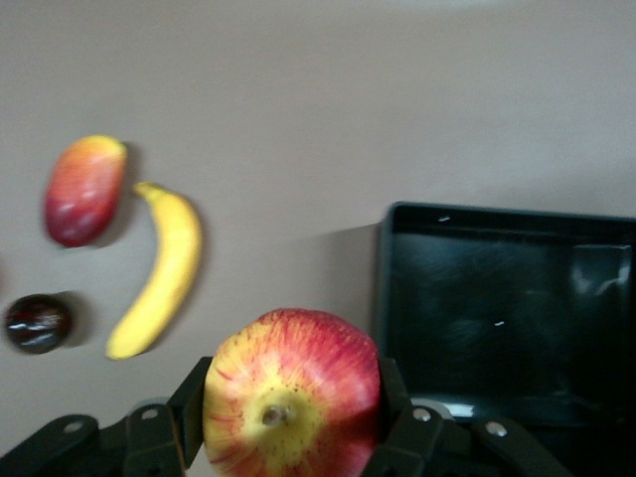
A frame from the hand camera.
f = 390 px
(1) Which has the larger depth value, pixel 515,283 or the apple at 292,394? Reply in plain English.
Solution: Of pixel 515,283 and the apple at 292,394, the more distant from the viewpoint is pixel 515,283.
(2) what depth is the banana at 160,271 at
Reply in plain English.
Solution: The banana at 160,271 appears at a camera distance of 0.392 m.
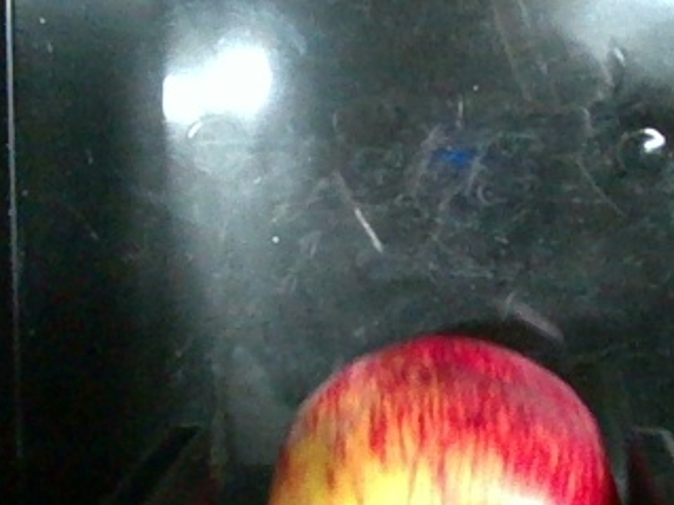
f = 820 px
(3) Which has the larger depth value, pixel 385,377 or pixel 425,332? Reply in plain English.
Solution: Of pixel 385,377 and pixel 425,332, the more distant from the viewpoint is pixel 425,332.
(4) what depth is pixel 651,269 at
Reply in plain English.
Solution: Pixel 651,269 appears at a camera distance of 0.180 m.
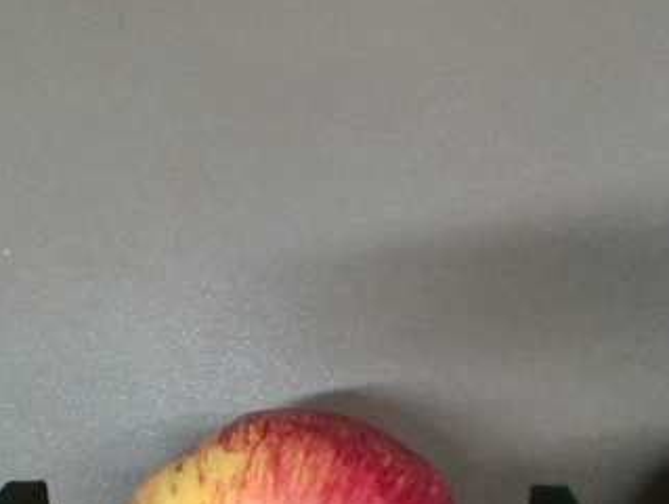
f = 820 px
(5) what depth is pixel 229,202 at
Reply in plain English.
Solution: Pixel 229,202 appears at a camera distance of 0.206 m.
